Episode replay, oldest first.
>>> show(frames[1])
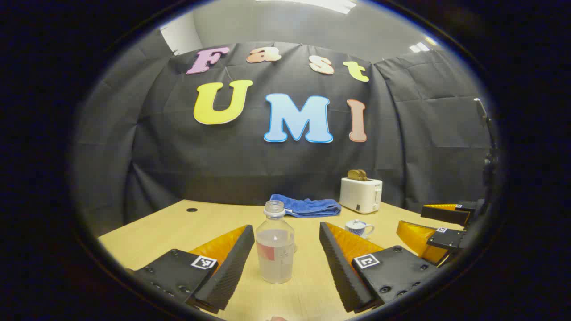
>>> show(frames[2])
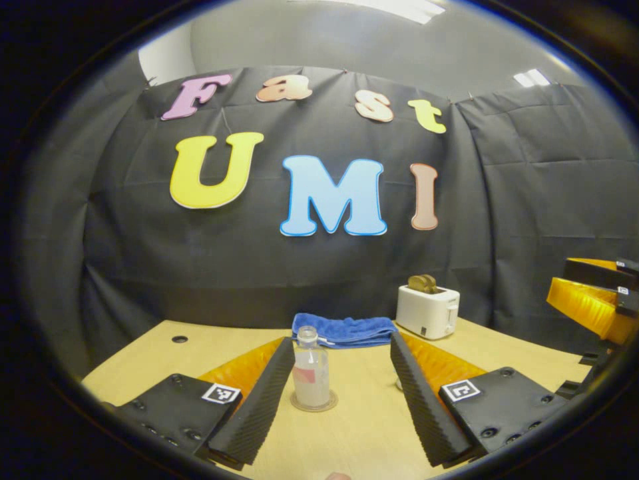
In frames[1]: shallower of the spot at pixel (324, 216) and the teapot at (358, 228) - The teapot at (358, 228).
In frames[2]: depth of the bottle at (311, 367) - 27cm.
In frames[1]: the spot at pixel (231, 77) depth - 70cm.
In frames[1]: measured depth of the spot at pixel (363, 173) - 62cm.
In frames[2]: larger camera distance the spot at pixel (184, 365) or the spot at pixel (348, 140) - The spot at pixel (348, 140).
